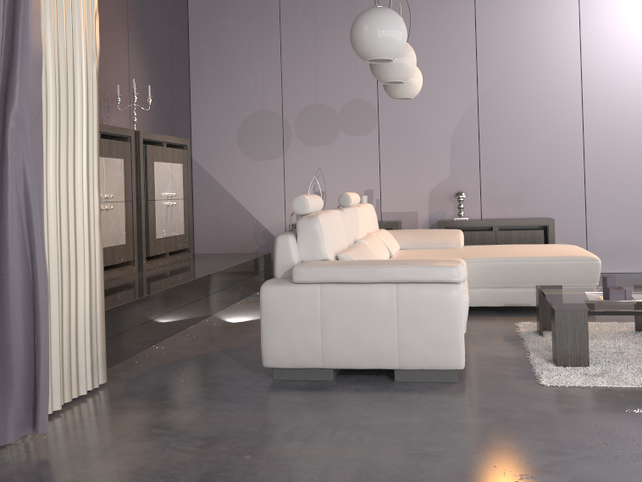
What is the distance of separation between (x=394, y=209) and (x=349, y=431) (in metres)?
4.96

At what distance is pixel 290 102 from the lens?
7.71 metres

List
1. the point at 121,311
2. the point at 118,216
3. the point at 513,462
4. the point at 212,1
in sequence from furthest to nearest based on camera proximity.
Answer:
the point at 212,1 > the point at 118,216 > the point at 121,311 > the point at 513,462

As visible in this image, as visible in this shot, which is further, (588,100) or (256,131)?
(256,131)

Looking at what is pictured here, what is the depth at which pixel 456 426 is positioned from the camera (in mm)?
2793

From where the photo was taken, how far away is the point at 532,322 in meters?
4.75

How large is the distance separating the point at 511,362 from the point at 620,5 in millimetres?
4784

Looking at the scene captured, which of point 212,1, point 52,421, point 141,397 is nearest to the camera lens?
point 52,421

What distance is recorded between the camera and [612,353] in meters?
3.80

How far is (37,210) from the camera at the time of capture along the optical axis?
268cm

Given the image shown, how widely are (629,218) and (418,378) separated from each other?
460 centimetres

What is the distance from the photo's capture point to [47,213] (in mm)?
3037

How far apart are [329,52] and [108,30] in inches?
94.2

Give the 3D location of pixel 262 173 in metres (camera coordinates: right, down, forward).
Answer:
(-0.60, -0.71, 7.81)

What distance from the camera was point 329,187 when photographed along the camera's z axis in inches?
303

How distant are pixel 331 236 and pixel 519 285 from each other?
70.6 inches

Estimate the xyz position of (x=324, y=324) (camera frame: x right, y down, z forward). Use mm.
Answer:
(18, 379, 3458)

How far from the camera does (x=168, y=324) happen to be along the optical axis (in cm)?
470

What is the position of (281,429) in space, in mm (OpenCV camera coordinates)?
(-144, 691, 2825)

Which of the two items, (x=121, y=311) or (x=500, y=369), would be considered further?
(x=121, y=311)

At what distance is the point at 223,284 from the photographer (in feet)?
18.9

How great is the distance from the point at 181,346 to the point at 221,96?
4.03 meters

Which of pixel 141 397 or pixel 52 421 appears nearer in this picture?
pixel 52 421
